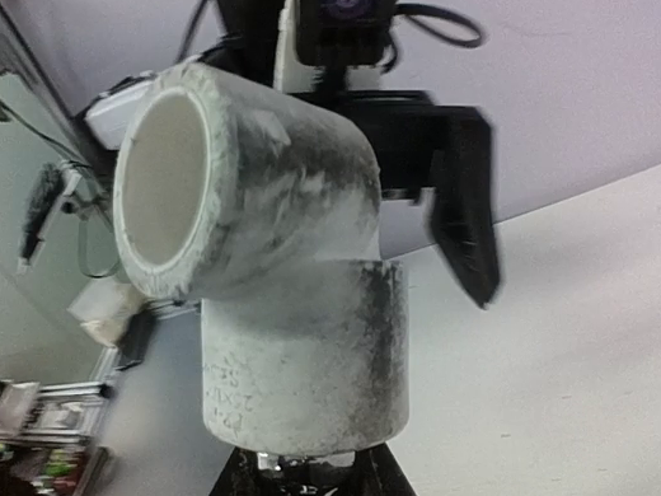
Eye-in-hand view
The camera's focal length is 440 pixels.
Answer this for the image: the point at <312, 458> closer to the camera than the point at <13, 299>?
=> Yes
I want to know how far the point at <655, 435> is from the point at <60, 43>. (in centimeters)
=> 91.9
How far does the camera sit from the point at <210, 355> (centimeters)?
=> 7.3
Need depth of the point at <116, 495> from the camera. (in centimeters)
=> 56.9
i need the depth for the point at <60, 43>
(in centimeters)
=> 53.5
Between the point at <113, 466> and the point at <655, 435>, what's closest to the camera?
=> point at <655, 435>
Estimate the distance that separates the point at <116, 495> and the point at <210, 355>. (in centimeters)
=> 70.2
